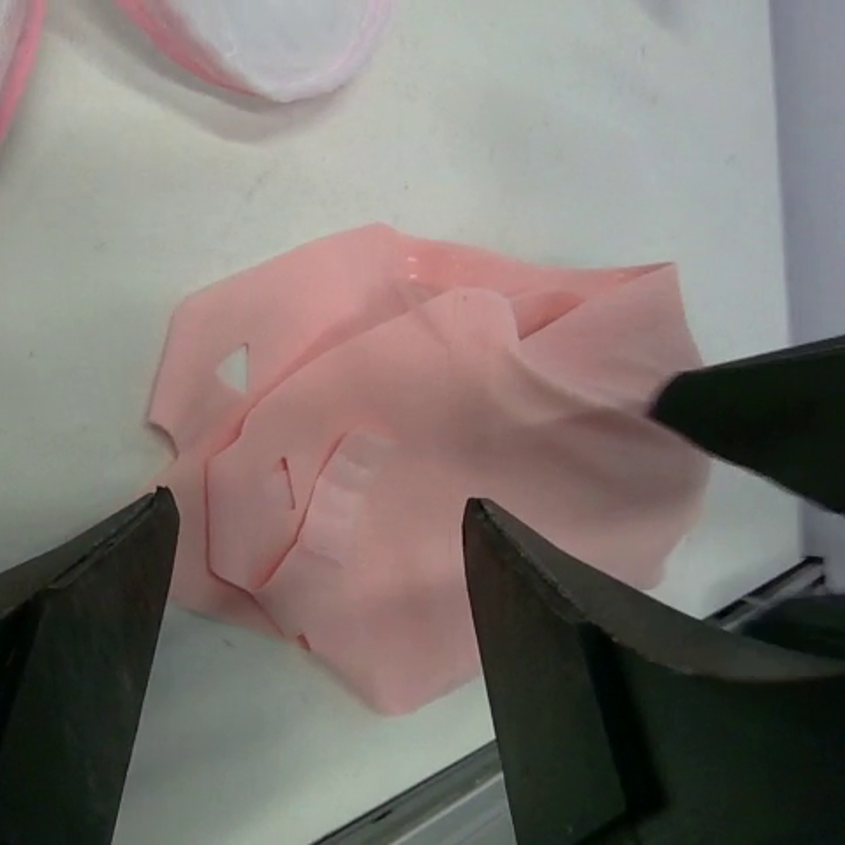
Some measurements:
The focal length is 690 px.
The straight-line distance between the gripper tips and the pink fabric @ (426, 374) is 9.4 centimetres.
